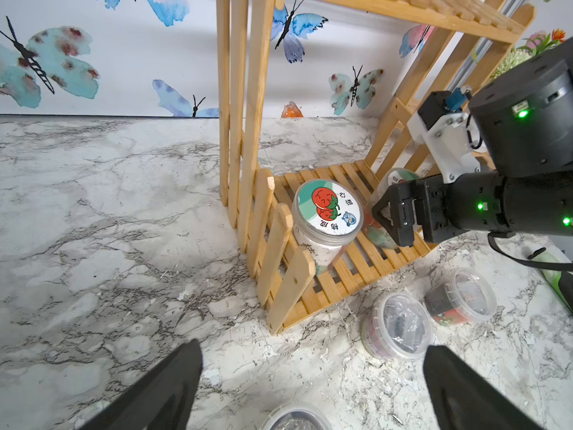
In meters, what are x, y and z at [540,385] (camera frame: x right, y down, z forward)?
(0.370, 0.232, 0.307)

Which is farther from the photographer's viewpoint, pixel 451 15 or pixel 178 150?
pixel 178 150

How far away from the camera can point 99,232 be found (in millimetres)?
316

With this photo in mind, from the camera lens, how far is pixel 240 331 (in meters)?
0.282

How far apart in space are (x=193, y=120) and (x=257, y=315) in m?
0.352

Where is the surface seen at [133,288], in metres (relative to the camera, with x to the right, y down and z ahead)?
(-0.168, 0.078, 0.288)

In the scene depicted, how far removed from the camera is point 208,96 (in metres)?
0.475

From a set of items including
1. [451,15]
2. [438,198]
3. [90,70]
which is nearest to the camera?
[451,15]

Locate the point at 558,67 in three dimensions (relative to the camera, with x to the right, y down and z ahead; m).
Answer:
(0.138, -0.070, 0.109)

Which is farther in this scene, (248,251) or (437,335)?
(437,335)

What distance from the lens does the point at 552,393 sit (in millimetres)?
304

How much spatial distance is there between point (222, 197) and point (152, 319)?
0.545 feet

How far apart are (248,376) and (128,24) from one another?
1.518ft

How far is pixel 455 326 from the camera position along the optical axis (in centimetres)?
33.4

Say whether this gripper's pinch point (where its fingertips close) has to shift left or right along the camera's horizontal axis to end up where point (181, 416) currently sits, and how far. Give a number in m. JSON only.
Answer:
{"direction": "left", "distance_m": 0.048}

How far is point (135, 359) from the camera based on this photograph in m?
0.252

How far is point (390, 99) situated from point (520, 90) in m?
0.576

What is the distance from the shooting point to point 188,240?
33.1 centimetres

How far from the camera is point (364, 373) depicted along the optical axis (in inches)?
10.96

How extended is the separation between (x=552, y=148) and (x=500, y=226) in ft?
0.242

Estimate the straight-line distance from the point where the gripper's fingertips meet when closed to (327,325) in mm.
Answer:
229

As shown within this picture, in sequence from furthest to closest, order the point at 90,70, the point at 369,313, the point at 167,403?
the point at 90,70 > the point at 369,313 > the point at 167,403

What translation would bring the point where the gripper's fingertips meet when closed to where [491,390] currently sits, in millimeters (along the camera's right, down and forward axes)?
(49, -4, -31)

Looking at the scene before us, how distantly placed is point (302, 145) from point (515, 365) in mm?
491

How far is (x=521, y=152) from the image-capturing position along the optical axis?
0.129m

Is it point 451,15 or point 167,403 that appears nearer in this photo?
point 167,403

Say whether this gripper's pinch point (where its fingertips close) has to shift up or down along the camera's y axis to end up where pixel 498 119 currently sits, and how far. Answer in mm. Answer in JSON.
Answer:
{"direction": "up", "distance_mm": 104}
